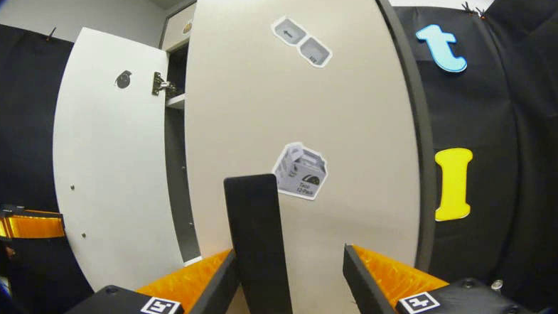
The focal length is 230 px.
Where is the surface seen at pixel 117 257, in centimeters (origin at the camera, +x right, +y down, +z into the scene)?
(-30.3, 21.6, 30.0)

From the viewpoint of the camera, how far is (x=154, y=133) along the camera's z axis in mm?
436

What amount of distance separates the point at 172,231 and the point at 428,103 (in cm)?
96.1

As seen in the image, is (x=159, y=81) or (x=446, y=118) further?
(x=446, y=118)

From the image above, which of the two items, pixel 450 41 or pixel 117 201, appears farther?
pixel 450 41

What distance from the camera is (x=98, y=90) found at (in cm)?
30.7

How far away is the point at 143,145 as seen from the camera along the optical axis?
0.408 meters

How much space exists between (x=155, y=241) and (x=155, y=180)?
0.147m

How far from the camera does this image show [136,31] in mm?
1345

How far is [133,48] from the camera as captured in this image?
1.222ft

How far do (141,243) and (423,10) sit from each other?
142.7 centimetres

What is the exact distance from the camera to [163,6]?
5.227ft

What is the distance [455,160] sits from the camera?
67.4cm

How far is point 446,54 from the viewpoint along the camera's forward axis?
655 mm

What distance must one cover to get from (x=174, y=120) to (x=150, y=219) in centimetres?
26.6

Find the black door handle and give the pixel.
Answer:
(259, 253)

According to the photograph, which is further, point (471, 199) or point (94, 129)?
point (471, 199)

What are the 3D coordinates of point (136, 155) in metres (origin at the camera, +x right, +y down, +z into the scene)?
(-0.287, -0.001, 0.389)
